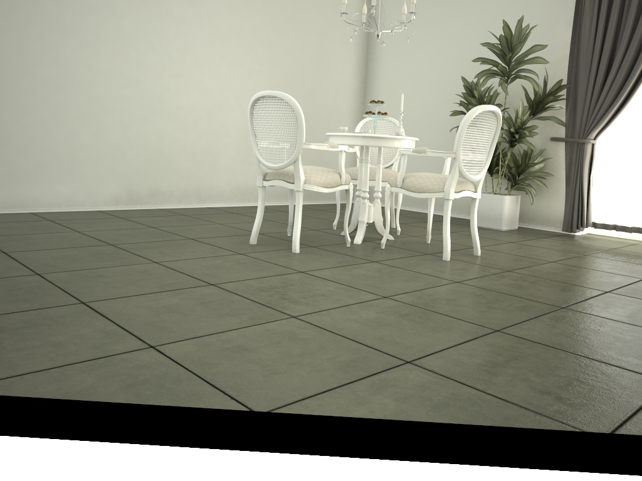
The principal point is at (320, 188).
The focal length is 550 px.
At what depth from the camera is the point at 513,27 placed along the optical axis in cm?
606

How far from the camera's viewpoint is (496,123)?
12.7 feet

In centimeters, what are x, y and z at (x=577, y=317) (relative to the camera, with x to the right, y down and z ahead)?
(116, 59, 251)

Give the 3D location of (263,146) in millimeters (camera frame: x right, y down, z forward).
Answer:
(-394, -289, 3801)

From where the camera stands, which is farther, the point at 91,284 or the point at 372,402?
the point at 91,284

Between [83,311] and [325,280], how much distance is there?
47.9 inches

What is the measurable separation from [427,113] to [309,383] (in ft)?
18.5

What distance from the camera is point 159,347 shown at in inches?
72.4

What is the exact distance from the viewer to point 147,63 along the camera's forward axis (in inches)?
216

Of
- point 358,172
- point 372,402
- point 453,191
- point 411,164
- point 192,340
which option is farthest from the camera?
point 411,164

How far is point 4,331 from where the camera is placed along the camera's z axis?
1897 mm

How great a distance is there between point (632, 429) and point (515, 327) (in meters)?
0.84

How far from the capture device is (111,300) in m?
2.34

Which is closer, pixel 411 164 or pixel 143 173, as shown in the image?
pixel 143 173

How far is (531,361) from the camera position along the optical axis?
6.28 ft

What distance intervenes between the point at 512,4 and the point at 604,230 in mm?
2608

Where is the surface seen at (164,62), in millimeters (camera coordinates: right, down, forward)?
(-1583, -1269, 5601)

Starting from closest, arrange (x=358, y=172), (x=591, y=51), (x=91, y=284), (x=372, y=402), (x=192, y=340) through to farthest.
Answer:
(x=372, y=402), (x=192, y=340), (x=91, y=284), (x=358, y=172), (x=591, y=51)

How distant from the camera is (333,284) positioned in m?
2.87

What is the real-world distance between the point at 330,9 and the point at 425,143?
210cm

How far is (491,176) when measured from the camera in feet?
19.2

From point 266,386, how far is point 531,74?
17.3ft

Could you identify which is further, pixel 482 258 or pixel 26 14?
pixel 26 14
